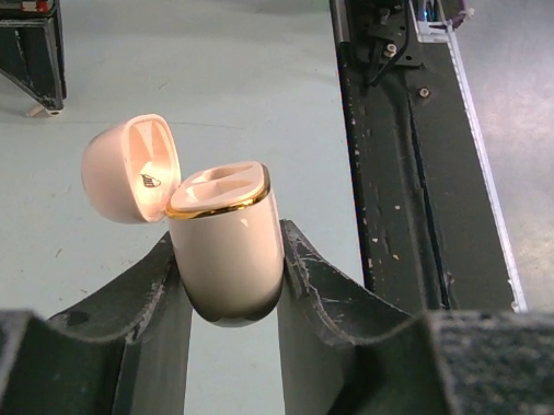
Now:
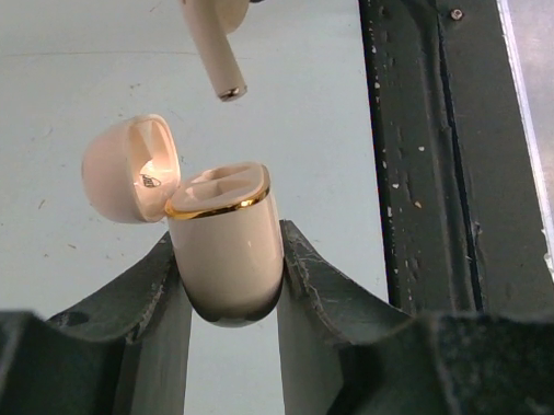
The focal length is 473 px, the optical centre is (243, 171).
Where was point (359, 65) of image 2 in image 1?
[341, 135]
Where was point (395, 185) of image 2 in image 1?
[375, 239]
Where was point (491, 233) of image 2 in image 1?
[462, 283]
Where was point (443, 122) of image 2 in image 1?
[416, 184]
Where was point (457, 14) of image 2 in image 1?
[424, 92]
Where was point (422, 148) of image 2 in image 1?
[397, 207]
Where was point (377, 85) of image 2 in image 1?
[356, 152]
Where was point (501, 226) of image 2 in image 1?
[471, 276]
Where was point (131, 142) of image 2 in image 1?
moved
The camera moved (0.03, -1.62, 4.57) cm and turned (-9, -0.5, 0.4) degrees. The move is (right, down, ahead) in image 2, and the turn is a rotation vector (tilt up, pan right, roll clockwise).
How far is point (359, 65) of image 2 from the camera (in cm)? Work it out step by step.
Match in image 1: (341, 135)
Lens distortion: small
With the camera's turn undone = (341, 135) rotated by (9, 0.5, -0.4) degrees = (347, 58)
Disparity in x = 347 - 359 = -12 px
Pixels from centre = 347 - 243 = 104 px
Depth = (focal length * move right - pixels from centre * move ahead) / disparity = (473 * 0.03 - 104 * 4.57) / (-12) = (14.19 - 475.28) / (-12) = -461.09 / (-12) = 38.4 cm
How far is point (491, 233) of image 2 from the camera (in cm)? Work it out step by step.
Match in image 1: (462, 283)
Lens distortion: small
With the camera's turn undone = (462, 283) rotated by (9, 0.5, -0.4) degrees = (462, 206)
Disparity in x = 462 - 491 = -29 px
Pixels from centre = 462 - 243 = 219 px
Depth = (focal length * move right - pixels from centre * move ahead) / disparity = (473 * 0.03 - 219 * 4.57) / (-29) = (14.19 - 1000.83) / (-29) = -986.64 / (-29) = 34.0 cm
